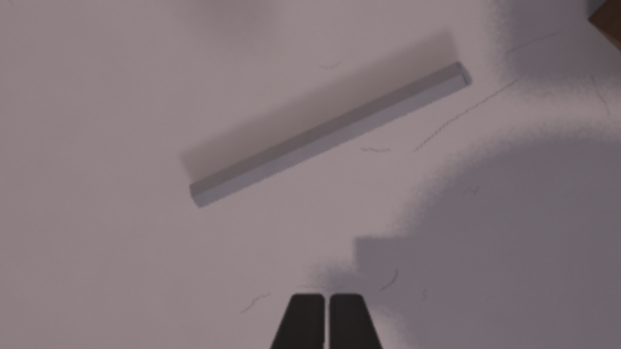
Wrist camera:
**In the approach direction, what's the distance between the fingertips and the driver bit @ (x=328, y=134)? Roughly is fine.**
2 centimetres

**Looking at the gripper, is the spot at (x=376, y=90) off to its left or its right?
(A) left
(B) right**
B

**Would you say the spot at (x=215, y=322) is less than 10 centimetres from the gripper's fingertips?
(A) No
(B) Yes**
B

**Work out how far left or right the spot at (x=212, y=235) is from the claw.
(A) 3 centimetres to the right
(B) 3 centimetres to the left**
B

